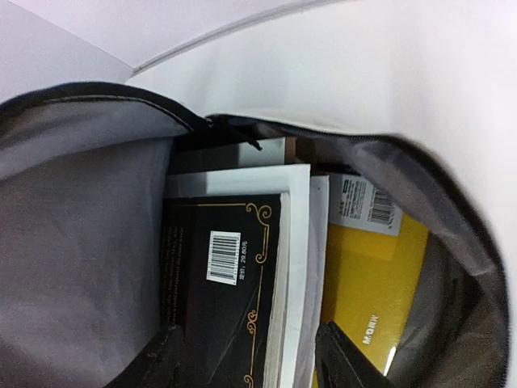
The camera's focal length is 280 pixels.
How far must the end effector move forward until its tips are level with the barcode label at 224,242? Answer in inches. Format: JSON
=> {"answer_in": 3.0}
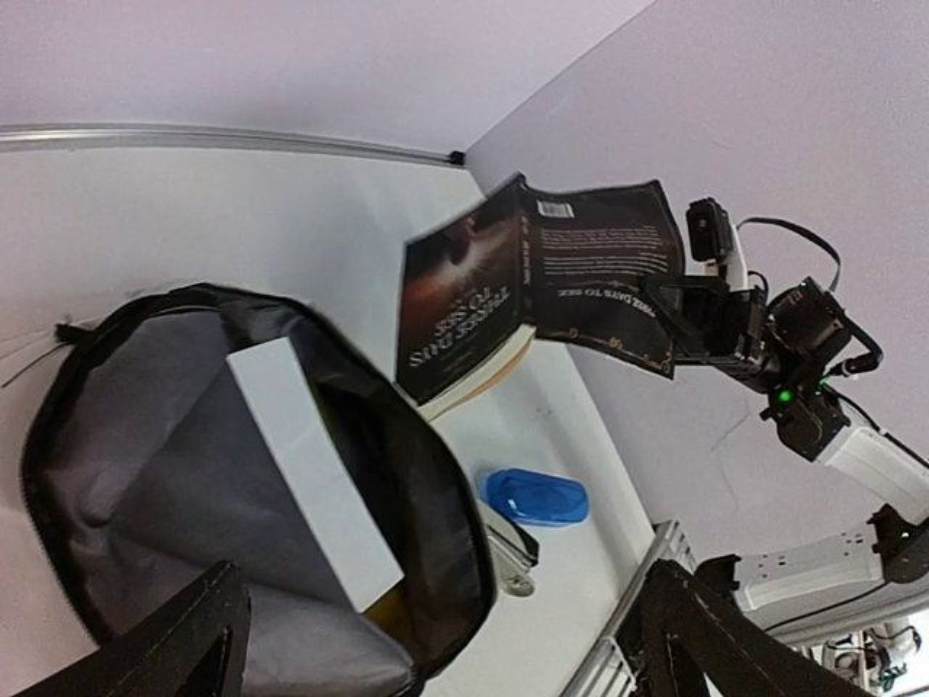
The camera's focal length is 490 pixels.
How far must the end effector move forward until its tips are level with the barcode label at 549,209? Answer in inches. Format: JSON
=> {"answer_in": 13.7}
